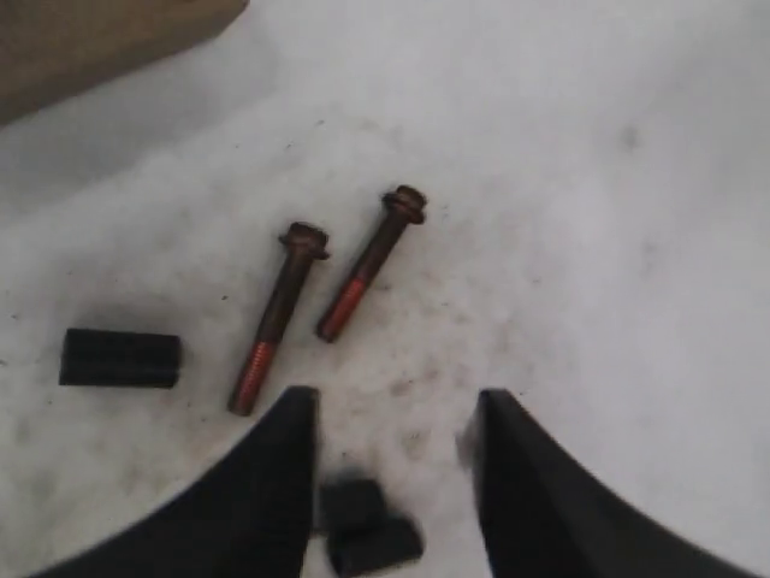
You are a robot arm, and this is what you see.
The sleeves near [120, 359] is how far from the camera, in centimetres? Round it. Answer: about 18 cm
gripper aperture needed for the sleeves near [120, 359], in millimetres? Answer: about 17 mm
